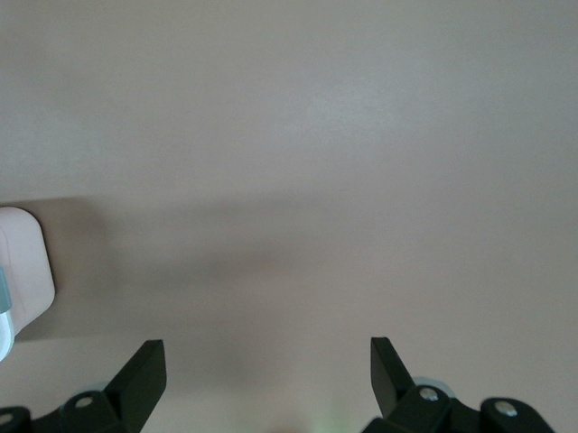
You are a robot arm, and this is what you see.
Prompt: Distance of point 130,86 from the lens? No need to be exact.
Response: 56 centimetres or so.

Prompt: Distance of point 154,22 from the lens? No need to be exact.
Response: 54 centimetres or so.

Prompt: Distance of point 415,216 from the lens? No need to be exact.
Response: 59 centimetres or so.

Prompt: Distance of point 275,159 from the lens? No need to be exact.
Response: 57 centimetres or so.

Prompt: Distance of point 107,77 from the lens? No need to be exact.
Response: 55 centimetres or so.

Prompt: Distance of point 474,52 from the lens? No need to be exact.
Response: 54 centimetres or so.

